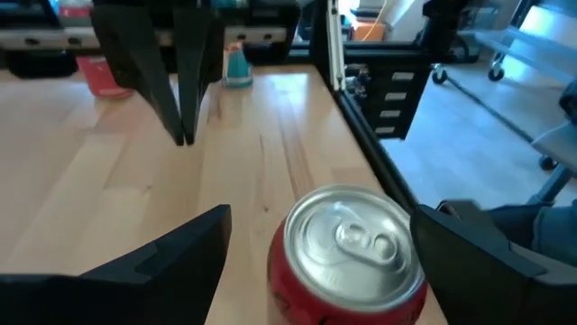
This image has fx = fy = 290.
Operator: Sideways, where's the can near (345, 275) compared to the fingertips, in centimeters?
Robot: My estimate is 0.9 cm to the right.
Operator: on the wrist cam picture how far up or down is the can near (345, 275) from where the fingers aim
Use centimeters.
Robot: Estimate: 1.6 cm down.
